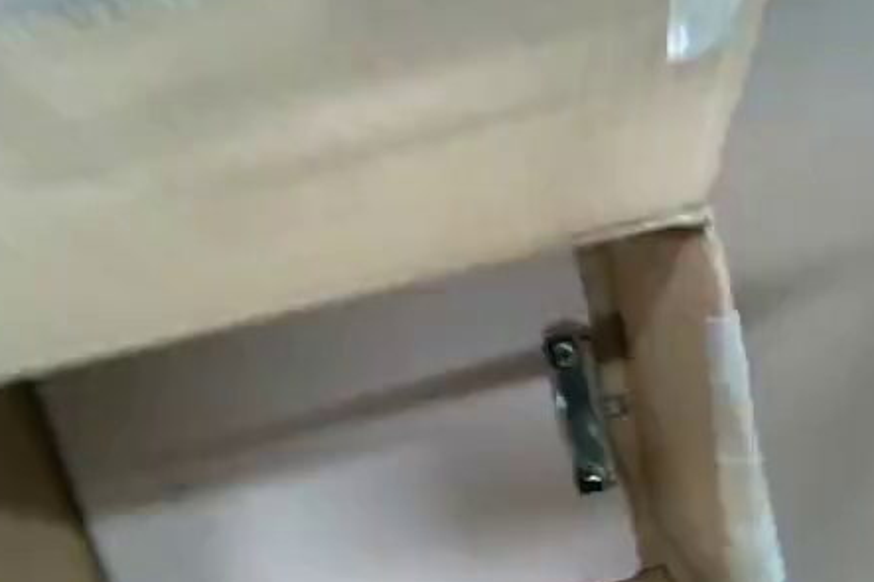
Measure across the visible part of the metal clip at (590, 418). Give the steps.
Actual size: about 8.7 cm
Endpoints: (569, 321), (606, 489)
Size in the image = sqrt((606 - 569)^2 + (489 - 321)^2) = 172 px
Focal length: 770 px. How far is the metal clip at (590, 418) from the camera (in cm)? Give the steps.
Distance from the camera = focal length * actual size / size in the image = 770 * 8.7 / 172 = 38.9 cm
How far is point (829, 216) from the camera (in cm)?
44.6
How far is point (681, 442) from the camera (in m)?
0.247
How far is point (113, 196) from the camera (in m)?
0.139
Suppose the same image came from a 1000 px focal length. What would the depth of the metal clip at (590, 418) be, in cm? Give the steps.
Distance from the camera = focal length * actual size / size in the image = 1000 * 8.7 / 172 = 50.6 cm
